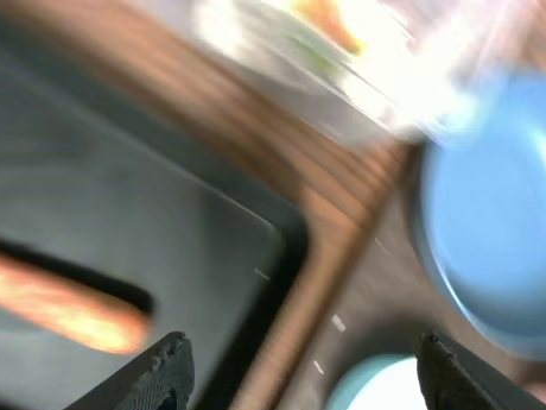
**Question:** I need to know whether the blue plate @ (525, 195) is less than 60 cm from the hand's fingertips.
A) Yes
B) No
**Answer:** A

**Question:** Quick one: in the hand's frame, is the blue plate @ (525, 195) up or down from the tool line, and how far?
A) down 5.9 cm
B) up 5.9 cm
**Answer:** A

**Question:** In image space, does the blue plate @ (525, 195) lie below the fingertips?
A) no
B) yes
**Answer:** A

